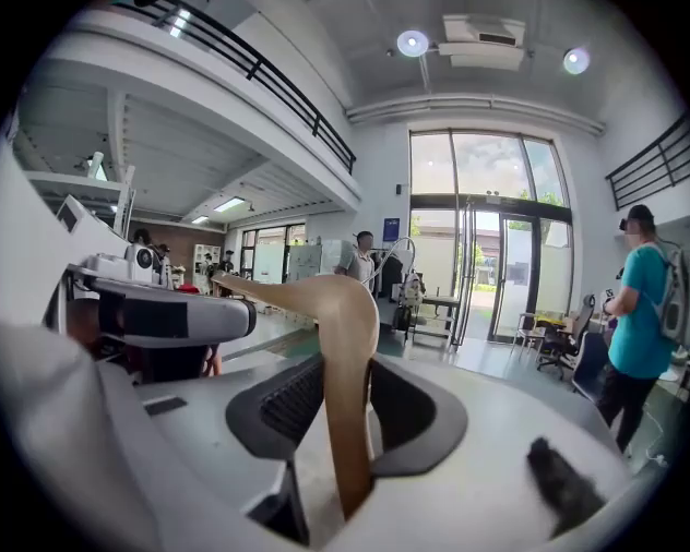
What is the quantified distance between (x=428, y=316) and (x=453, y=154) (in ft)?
11.433

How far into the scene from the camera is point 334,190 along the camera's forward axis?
2567 millimetres

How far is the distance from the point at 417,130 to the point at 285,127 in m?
3.320

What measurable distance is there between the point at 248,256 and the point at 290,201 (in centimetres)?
263.8

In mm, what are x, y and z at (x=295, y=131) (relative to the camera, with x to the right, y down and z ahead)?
(-593, -1707, 1538)

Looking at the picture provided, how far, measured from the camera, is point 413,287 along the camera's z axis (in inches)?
101.76

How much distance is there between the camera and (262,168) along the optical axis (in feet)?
6.334

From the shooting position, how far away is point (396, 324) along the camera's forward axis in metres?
2.820

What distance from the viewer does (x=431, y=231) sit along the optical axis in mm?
3014

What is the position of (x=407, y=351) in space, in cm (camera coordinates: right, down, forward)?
(95.7, 116.5, 231.1)

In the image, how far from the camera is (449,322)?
9.277 feet

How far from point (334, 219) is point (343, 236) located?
469 mm

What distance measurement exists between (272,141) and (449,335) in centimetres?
384.8

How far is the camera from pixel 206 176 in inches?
87.94

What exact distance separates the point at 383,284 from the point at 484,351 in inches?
82.84

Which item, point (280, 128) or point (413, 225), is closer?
point (280, 128)

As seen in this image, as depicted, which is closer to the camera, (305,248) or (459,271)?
(459,271)

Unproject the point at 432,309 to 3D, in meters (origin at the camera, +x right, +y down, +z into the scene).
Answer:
(1.651, 0.630, 2.862)

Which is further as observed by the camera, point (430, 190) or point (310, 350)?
point (430, 190)

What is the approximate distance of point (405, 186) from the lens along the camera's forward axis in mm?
2930

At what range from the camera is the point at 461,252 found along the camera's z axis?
8.854ft
